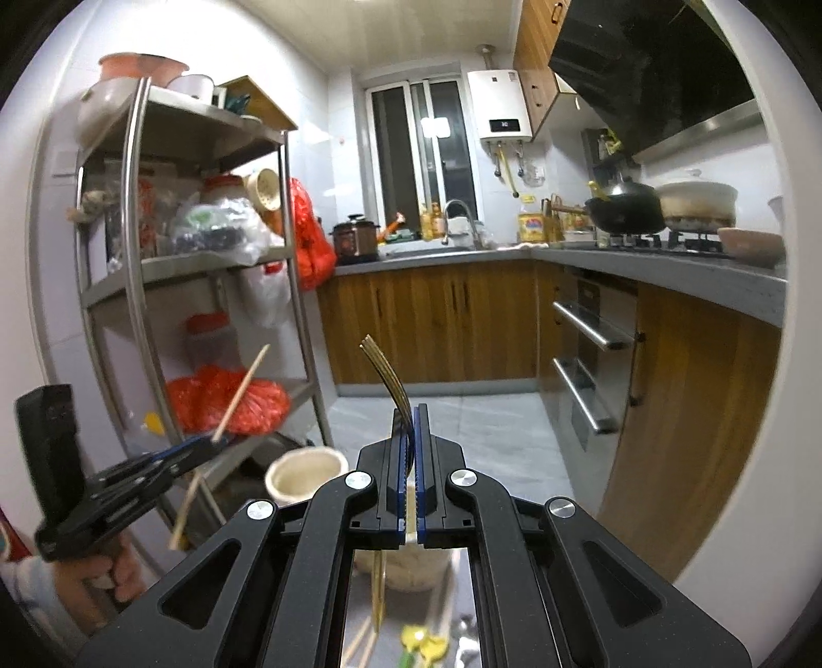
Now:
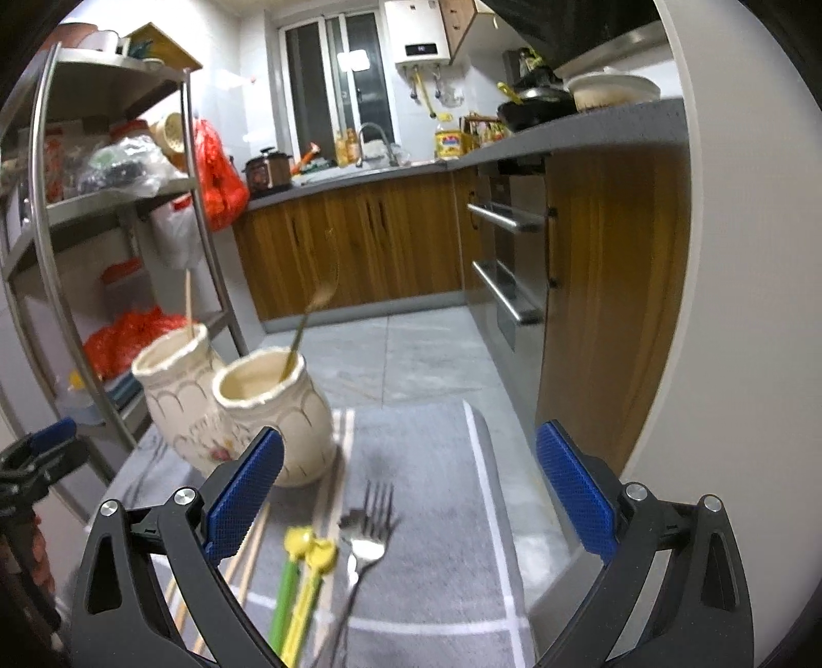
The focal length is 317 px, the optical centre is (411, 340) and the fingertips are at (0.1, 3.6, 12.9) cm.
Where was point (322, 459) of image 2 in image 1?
[435, 574]
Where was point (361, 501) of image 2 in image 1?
[467, 608]
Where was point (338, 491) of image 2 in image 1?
[448, 599]
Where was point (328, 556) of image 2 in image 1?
[441, 649]
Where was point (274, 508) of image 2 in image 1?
[388, 607]
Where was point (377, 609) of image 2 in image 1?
out of view
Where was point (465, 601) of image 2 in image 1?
out of view
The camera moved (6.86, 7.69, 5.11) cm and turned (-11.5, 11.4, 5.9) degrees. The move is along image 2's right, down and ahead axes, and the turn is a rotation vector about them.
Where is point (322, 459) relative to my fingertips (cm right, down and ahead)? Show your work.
In image 1: (435, 574)
Lens distortion: too large to triangulate
Depth by eye ≈ 24.4 cm
Right of the camera ≈ -7.4 cm
Down from the camera ≈ 10.0 cm
From the fingertips = (right, down, depth) − fingertips = (-7.4, 10.0, 24.4) − (0.1, 3.6, 12.9) = (-7.5, 6.4, 11.5) cm
Between the fingers? no
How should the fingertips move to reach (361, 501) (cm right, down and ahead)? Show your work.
In image 1: (467, 608)
Lens distortion: too large to triangulate
Depth by eye ≈ 22.4 cm
Right of the camera ≈ -4.0 cm
Down from the camera ≈ 12.7 cm
From the fingertips = (right, down, depth) − fingertips = (-4.0, 12.7, 22.4) − (0.1, 3.6, 12.9) = (-4.1, 9.1, 9.5) cm
Between the fingers? no
